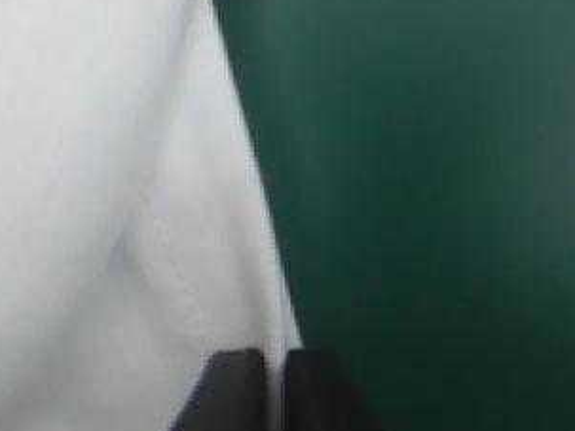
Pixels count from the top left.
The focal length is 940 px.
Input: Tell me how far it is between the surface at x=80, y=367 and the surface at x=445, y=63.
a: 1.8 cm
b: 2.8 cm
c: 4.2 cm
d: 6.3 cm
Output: d
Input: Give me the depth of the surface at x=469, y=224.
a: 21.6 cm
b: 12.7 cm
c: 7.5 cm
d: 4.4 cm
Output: b
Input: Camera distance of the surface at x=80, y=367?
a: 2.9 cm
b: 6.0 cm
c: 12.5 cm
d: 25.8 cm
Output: c
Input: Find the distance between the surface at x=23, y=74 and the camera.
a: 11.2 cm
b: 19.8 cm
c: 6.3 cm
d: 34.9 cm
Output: a
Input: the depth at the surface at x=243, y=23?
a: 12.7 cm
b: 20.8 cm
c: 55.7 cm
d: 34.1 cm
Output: a
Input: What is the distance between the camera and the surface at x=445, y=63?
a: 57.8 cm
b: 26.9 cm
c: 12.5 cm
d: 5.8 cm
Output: c
